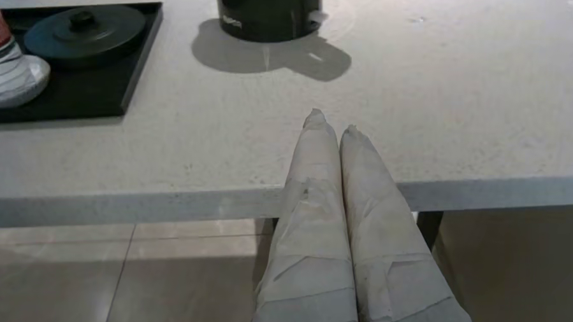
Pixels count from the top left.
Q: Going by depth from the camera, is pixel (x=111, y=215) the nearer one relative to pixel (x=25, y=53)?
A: yes
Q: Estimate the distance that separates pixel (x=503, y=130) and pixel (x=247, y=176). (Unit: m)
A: 0.225m
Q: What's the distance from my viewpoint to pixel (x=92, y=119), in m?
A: 0.377m
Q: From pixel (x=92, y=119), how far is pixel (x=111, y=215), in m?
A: 0.104m
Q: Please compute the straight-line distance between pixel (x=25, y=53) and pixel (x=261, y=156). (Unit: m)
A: 0.324m
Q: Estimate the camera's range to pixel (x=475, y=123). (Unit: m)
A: 0.355m
